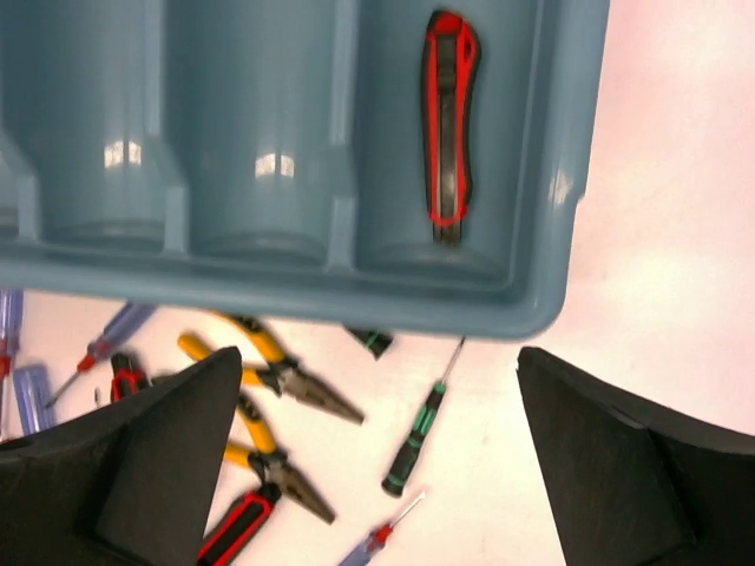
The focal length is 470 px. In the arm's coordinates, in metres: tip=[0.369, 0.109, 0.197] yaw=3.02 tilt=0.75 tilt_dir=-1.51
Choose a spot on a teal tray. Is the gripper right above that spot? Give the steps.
Teal tray: pixel (216, 153)
Spot straight below the gripper: (414, 304)
Error right in the picture ≈ -0.152 m
Error up in the picture ≈ 0.101 m
Picture right, in the arm's axes = (cos(yaw), sin(yaw)) = (cos(3.02), sin(3.02)) = (-0.993, 0.121)
Picture up, in the arm's axes = (-sin(yaw), cos(yaw)) = (-0.121, -0.993)
Move = error right × picture right + error up × picture up = -0.152 × (-0.993, 0.121) + 0.101 × (-0.121, -0.993) = (0.139, -0.119) m
New position = tip + move = (0.369, 0.109) + (0.139, -0.119) = (0.508, -0.010) m
Distance to move = √(0.139² + (-0.119)²) = 0.183 m
Lined up (within 0.02 m)? 0.183 ≥ 0.02, so no
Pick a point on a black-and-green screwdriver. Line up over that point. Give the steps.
Black-and-green screwdriver: pixel (407, 456)
Spot straight below the gripper: (414, 304)
Error right in the picture ≈ -0.013 m
Error up in the picture ≈ -0.132 m
Picture right, in the arm's axes = (cos(yaw), sin(yaw)) = (cos(3.02), sin(3.02)) = (-0.993, 0.121)
Picture up, in the arm's axes = (-sin(yaw), cos(yaw)) = (-0.121, -0.993)
Move = error right × picture right + error up × picture up = -0.013 × (-0.993, 0.121) + (-0.132) × (-0.121, -0.993) = (0.029, 0.130) m
New position = tip + move = (0.369, 0.109) + (0.029, 0.130) = (0.398, 0.239) m
Distance to move = √(0.029² + 0.130²) = 0.133 m
Lined up before the move (within 0.02 m)? 0.133 ≥ 0.02, so no
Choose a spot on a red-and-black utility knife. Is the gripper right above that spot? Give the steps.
Red-and-black utility knife: pixel (248, 513)
Spot straight below the gripper: (414, 304)
Error right in the picture ≈ -0.148 m
Error up in the picture ≈ -0.191 m
Picture right, in the arm's axes = (cos(yaw), sin(yaw)) = (cos(3.02), sin(3.02)) = (-0.993, 0.121)
Picture up, in the arm's axes = (-sin(yaw), cos(yaw)) = (-0.121, -0.993)
Move = error right × picture right + error up × picture up = -0.148 × (-0.993, 0.121) + (-0.191) × (-0.121, -0.993) = (0.170, 0.172) m
New position = tip + move = (0.369, 0.109) + (0.170, 0.172) = (0.539, 0.281) m
Distance to move = √(0.170² + 0.172²) = 0.242 m
Lined up (within 0.02 m)? 0.242 ≥ 0.02, so no
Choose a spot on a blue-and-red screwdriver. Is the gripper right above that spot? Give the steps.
Blue-and-red screwdriver: pixel (130, 318)
Spot straight below the gripper: (414, 304)
Error right in the picture ≈ -0.244 m
Error up in the picture ≈ -0.027 m
Picture right, in the arm's axes = (cos(yaw), sin(yaw)) = (cos(3.02), sin(3.02)) = (-0.993, 0.121)
Picture up, in the arm's axes = (-sin(yaw), cos(yaw)) = (-0.121, -0.993)
Move = error right × picture right + error up × picture up = -0.244 × (-0.993, 0.121) + (-0.027) × (-0.121, -0.993) = (0.246, -0.003) m
New position = tip + move = (0.369, 0.109) + (0.246, -0.003) = (0.615, 0.106) m
Distance to move = √(0.246² + (-0.003)²) = 0.246 m
Lined up (within 0.02 m)? 0.246 ≥ 0.02, so no
